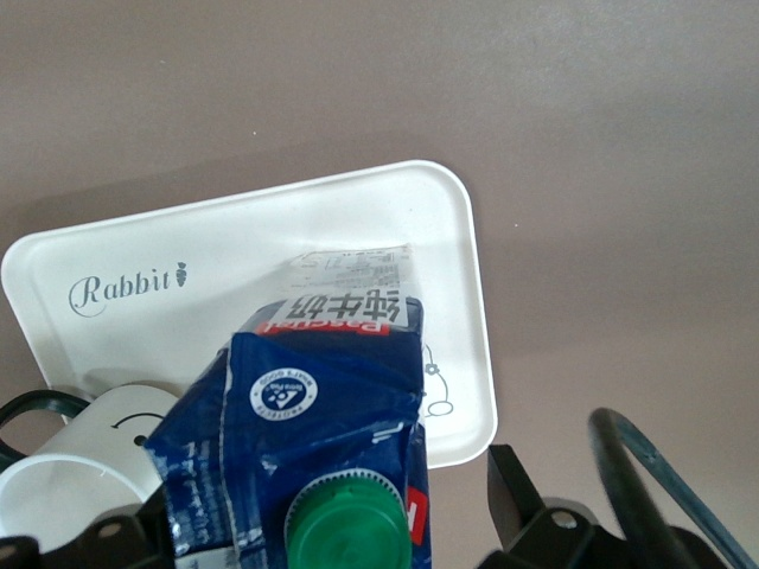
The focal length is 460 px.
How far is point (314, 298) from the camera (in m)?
0.17
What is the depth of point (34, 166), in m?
0.29
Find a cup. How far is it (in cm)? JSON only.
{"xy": [43, 506], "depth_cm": 27.4}
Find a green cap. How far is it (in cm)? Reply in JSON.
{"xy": [349, 524], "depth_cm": 9.6}
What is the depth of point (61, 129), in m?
0.28
